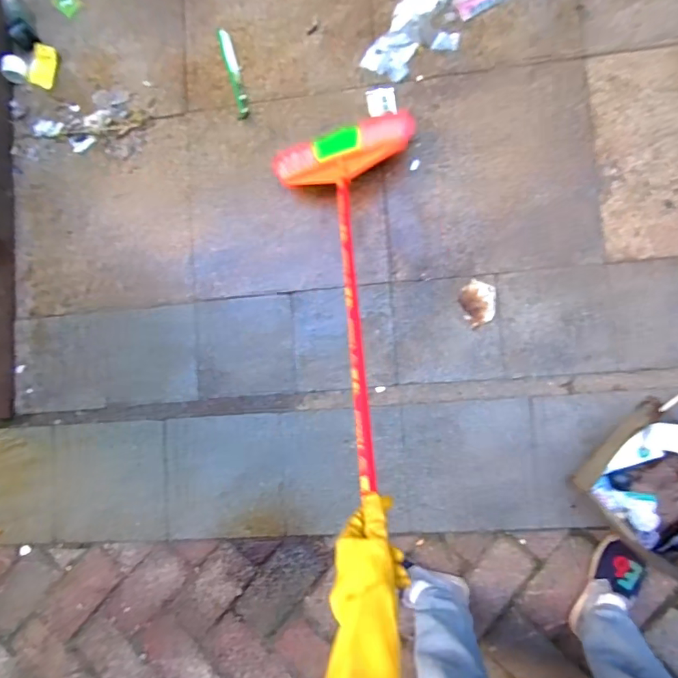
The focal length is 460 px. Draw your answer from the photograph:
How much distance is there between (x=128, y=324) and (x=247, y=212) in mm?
421

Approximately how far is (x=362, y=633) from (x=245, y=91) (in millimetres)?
1232

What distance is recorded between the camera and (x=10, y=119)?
1.35m

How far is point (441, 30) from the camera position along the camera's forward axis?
1100mm

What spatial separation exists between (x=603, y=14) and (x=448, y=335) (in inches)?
33.85

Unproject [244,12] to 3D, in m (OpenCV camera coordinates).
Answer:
(-0.249, -0.873, 1.237)

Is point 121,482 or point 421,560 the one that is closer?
point 421,560

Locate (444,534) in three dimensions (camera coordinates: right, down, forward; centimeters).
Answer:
(24.5, 45.0, 103.5)

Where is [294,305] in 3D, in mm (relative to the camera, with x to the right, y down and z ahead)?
(-106, -83, 1144)

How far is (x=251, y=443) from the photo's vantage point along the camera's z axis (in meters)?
1.15

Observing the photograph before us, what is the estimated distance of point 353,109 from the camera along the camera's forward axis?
1.13 meters

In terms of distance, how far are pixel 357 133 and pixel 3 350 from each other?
41.85 inches

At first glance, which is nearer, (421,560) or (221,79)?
(421,560)

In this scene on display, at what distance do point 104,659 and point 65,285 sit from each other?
95.0 cm

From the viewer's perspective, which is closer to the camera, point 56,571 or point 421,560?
point 421,560

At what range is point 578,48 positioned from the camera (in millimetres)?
1063

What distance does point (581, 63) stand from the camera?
1.06 m

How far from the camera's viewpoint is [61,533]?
1.22m

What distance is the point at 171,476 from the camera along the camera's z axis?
1.18m

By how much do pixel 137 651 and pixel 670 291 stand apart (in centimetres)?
153.6

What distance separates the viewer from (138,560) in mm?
1185
